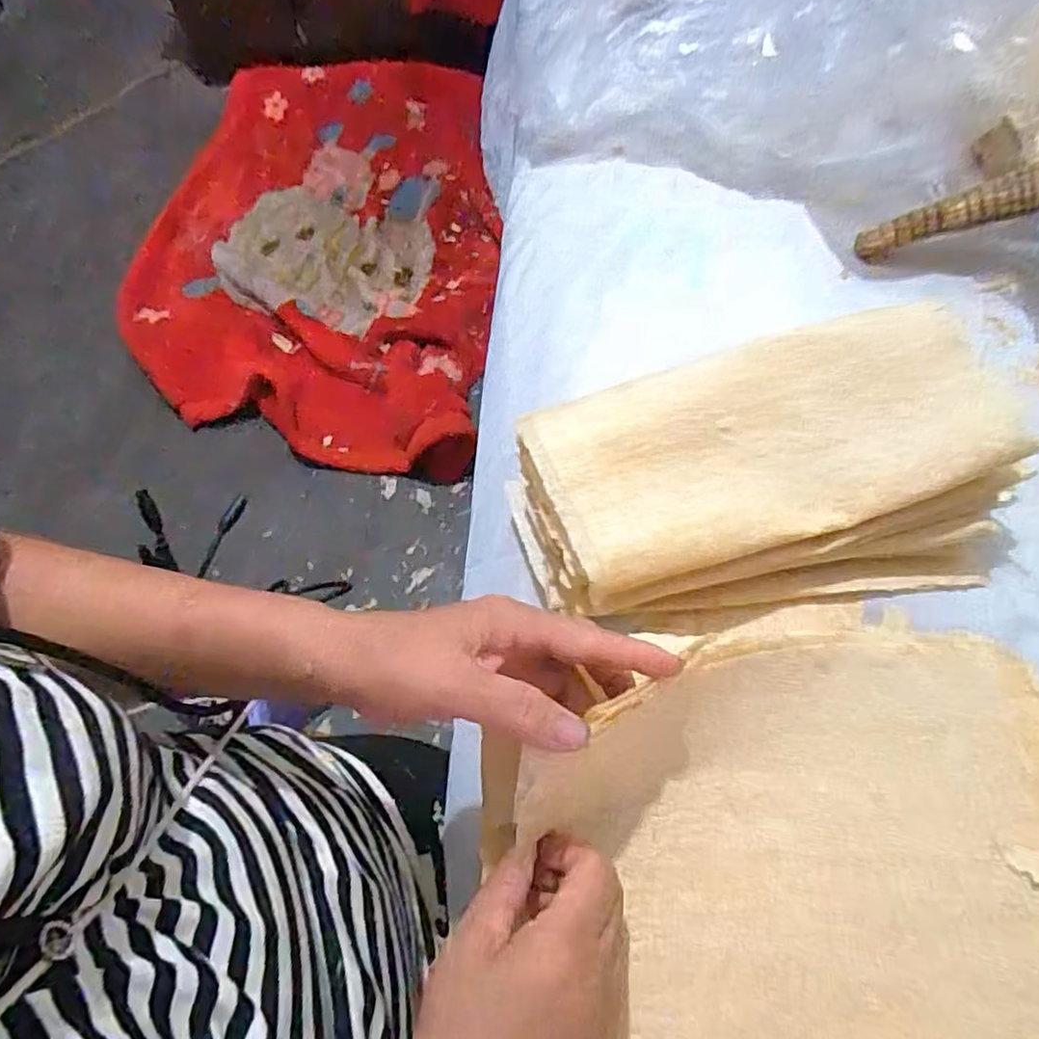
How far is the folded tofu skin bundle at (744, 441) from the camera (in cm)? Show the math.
Edges: (517, 501), (1038, 448)
Real span ≈ 35.1 cm
Apparent span = sqrt((1038 - 517)^2 + (501 - 448)^2) = 524 px
Focal length ≈ 650 px
Depth = focal length * real span / apparent span = 650 * 35.1 / 524 = 43.5 cm
